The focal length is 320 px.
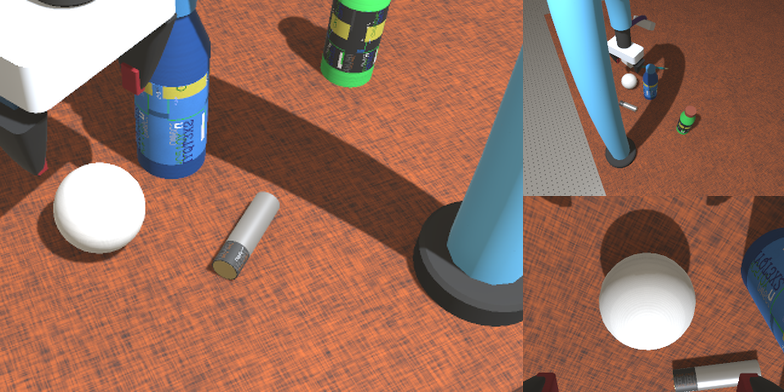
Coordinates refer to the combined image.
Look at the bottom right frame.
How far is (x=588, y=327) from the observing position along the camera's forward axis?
233 mm

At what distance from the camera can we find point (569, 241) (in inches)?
7.97

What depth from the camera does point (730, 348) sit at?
0.805ft

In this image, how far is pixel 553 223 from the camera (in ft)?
0.65

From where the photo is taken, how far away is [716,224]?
7.88 inches

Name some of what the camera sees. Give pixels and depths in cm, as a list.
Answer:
- ball (647, 301): 16.3 cm
- battery (713, 375): 23.8 cm

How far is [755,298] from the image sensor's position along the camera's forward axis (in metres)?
0.19
